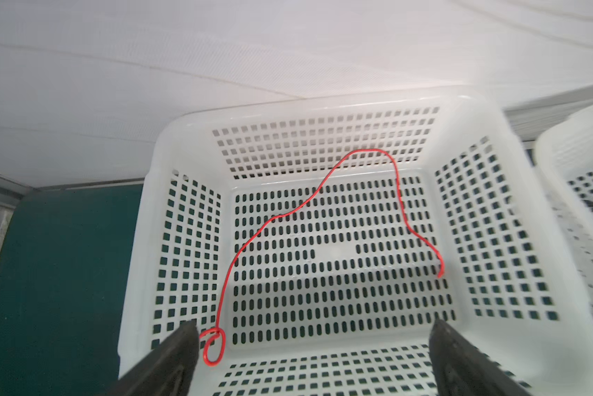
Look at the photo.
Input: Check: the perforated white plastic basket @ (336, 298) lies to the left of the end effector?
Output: no
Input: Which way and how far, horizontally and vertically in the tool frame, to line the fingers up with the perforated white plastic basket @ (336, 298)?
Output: right 3.0 cm and down 12.6 cm
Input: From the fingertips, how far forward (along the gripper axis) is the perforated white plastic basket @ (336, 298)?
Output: 13.4 cm
